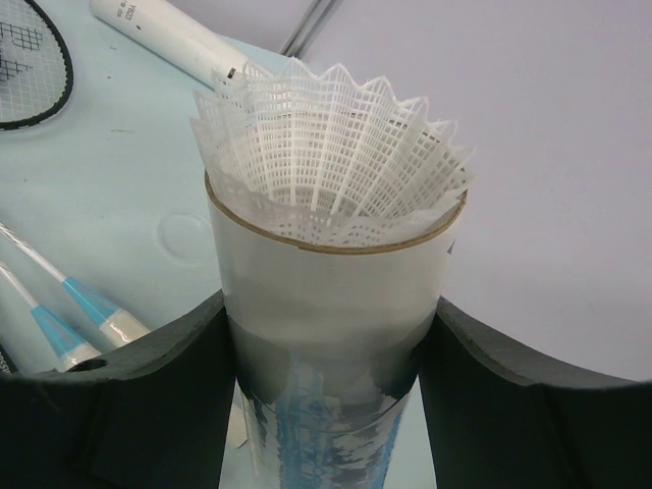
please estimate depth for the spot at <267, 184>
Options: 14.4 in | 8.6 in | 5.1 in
5.1 in
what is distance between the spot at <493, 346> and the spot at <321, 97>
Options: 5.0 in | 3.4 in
3.4 in
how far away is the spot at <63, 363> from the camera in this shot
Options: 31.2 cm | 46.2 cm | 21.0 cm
31.2 cm
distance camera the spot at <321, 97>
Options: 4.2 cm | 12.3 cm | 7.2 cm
12.3 cm
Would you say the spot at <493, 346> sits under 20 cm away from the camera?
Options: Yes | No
Yes
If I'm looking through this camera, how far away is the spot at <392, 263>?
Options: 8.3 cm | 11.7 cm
8.3 cm
